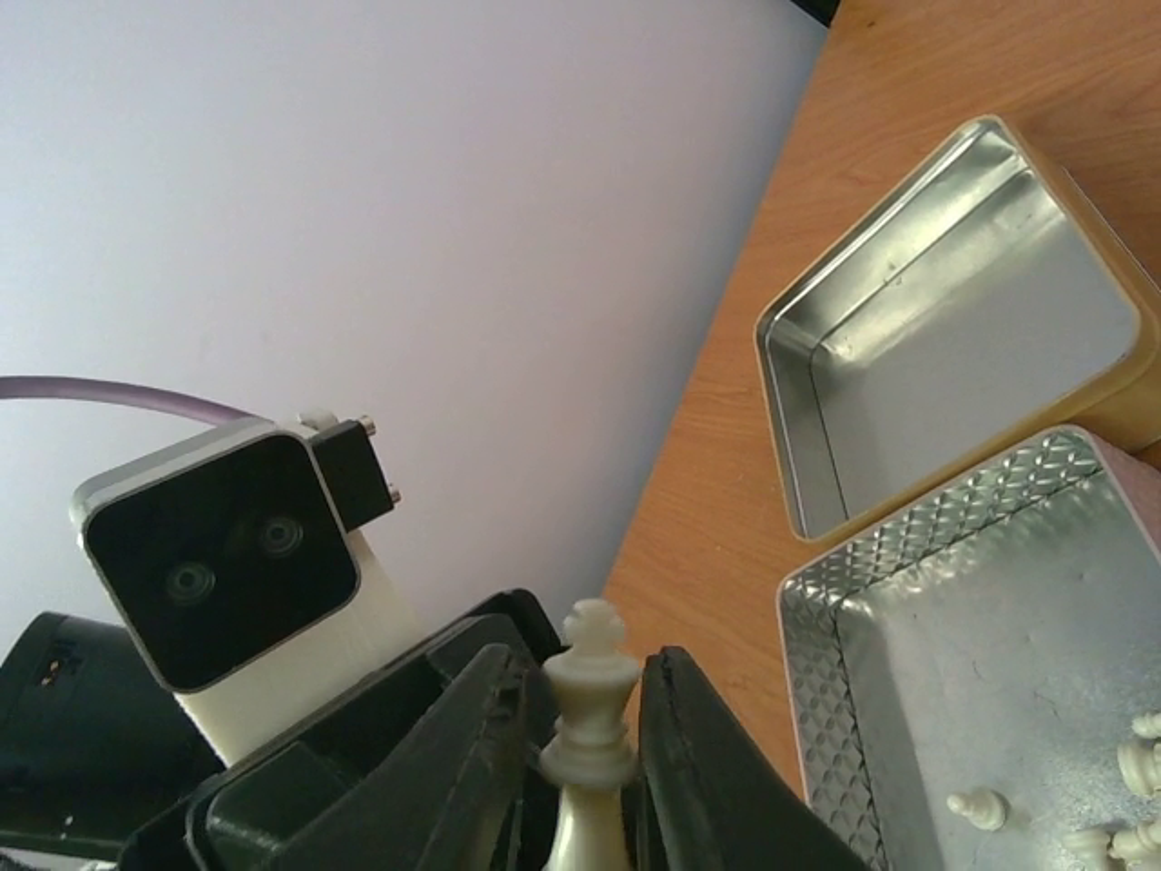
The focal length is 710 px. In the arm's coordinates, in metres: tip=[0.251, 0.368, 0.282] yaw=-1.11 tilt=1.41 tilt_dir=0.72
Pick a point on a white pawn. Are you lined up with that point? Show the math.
White pawn: pixel (982, 806)
Where the gripper would land if lowered vertically: (590, 674)
Gap right in the image ≈ -0.105 m, after correcting for the viewing angle (in raw pixels, the point is right of the landing spot)
Gap up in the image ≈ 0.051 m, after correcting for the viewing angle (in raw pixels, the point is below the landing spot)
Image right, in the arm's axes = (cos(yaw), sin(yaw)) = (cos(-1.11), sin(-1.11)) = (0.445, -0.896)
Image up, in the arm's axes = (-sin(yaw), cos(yaw)) = (0.896, 0.445)
Move = gap right × image right + gap up × image up = -0.105 × (0.445, -0.896) + 0.051 × (0.896, 0.445) = (-0.001, 0.117) m
New position = tip + move = (0.251, 0.368) + (-0.001, 0.117) = (0.250, 0.485) m
Distance to move = √((-0.001)² + 0.117²) = 0.117 m
Lined up (within 0.02 m)? 0.117 ≥ 0.02, so no
